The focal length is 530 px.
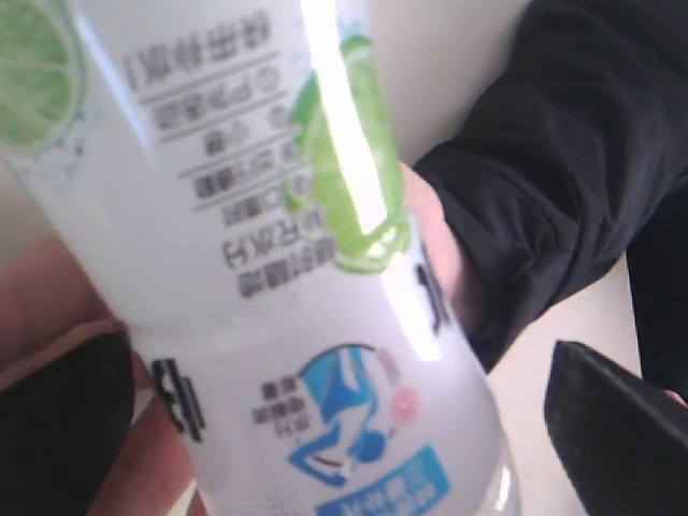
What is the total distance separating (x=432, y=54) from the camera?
34.0cm

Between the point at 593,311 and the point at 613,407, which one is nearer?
the point at 613,407

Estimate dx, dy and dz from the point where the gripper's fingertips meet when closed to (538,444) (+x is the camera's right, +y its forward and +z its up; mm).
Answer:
(151, 295, -132)

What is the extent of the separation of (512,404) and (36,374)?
362 mm

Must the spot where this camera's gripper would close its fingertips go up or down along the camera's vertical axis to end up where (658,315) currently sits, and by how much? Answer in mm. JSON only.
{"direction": "down", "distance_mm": 54}

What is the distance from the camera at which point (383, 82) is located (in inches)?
11.85

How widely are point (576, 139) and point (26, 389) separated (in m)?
0.271

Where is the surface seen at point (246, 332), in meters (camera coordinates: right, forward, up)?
(-0.014, 0.080, -0.015)

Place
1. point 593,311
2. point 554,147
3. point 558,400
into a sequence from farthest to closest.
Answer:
1. point 593,311
2. point 554,147
3. point 558,400

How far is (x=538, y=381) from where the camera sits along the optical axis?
1.385 ft

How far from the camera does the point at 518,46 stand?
1.316ft

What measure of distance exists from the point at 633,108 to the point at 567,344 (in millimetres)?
245

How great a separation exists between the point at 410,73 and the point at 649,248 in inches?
14.31

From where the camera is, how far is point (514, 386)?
0.395 m

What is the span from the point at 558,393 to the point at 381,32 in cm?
24.3

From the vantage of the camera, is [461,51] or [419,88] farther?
[461,51]

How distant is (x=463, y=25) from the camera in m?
0.370

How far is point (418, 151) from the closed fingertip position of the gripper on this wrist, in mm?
224

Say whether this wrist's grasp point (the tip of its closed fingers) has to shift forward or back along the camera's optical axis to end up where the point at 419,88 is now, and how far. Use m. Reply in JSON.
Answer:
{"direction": "forward", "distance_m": 0.208}

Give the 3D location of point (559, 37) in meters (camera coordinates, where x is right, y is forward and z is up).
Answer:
(0.145, 0.356, 0.131)

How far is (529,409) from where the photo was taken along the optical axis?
1.343ft

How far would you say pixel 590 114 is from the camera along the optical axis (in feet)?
0.977

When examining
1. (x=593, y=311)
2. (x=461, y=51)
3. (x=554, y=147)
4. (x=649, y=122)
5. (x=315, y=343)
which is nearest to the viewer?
(x=315, y=343)

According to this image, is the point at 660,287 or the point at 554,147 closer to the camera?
the point at 554,147

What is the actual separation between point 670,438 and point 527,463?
1.194 feet

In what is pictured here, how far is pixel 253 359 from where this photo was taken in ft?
0.264

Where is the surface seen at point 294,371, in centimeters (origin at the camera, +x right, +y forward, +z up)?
(-0.7, 8.1, -2.1)
